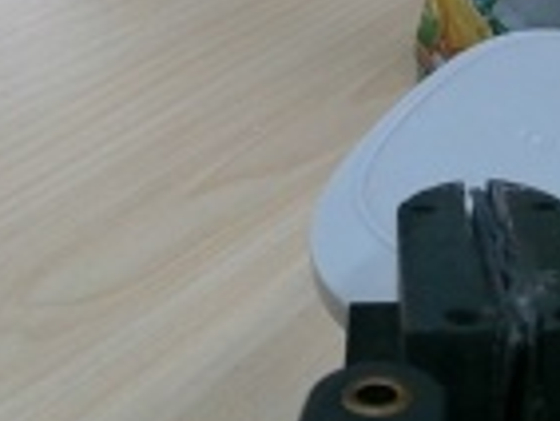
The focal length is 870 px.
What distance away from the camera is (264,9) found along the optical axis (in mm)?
434

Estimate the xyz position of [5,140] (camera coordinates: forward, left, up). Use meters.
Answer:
(0.354, 0.104, 0.027)

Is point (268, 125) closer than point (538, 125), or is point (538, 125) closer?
point (538, 125)

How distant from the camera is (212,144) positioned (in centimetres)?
34.5

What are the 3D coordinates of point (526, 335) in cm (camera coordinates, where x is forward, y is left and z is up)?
(7.8, -2.3, -1.2)

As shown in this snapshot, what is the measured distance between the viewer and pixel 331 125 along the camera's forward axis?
35.4cm

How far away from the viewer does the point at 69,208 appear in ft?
1.046

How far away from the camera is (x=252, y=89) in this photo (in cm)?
37.7

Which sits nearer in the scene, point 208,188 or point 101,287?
point 101,287

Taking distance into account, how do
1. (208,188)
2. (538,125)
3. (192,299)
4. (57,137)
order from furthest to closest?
(57,137) > (208,188) > (192,299) > (538,125)

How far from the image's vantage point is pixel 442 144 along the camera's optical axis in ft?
0.481

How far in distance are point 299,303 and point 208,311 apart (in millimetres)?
28

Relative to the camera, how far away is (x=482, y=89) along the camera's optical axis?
159 mm

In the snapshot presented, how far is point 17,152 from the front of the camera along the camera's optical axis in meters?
0.347

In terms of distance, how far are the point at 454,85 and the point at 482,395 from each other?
94mm

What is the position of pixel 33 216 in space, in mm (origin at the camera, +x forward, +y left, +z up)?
(316, 84, -2)

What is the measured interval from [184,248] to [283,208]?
1.51 inches

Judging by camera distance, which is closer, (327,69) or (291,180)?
(291,180)

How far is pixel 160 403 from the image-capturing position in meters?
0.251

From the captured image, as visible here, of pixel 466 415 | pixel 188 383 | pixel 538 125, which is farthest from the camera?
pixel 188 383

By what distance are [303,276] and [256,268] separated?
0.016 metres

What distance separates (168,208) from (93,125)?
6.5 centimetres

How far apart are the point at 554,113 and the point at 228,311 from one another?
149 millimetres
